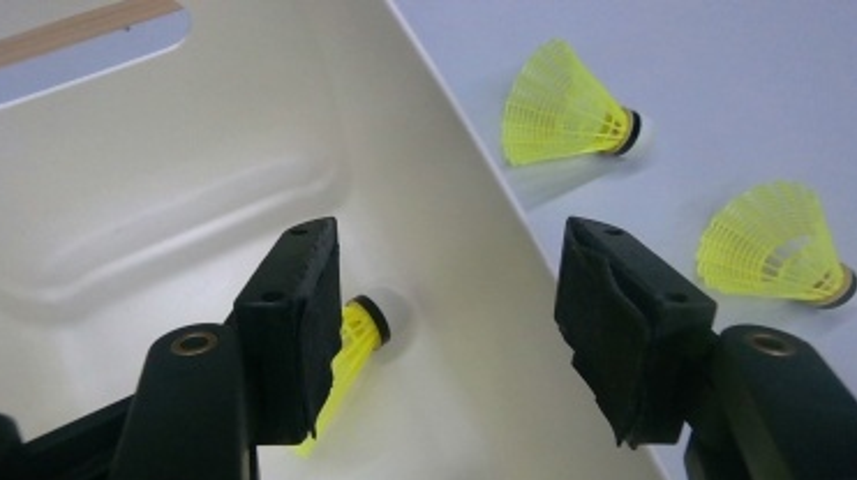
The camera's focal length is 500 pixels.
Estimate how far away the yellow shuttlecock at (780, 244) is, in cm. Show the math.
Real size ≈ 5.9 cm
Opposite edges: (773, 296), (790, 182)
Size in the image = sqrt((790 - 773)^2 + (296 - 182)^2) = 115 px
Depth = focal length * real size / size in the image = 500 * 5.9 / 115 = 25.7 cm
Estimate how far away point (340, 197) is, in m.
0.268
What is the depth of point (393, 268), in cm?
26.3
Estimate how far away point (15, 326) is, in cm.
23.1
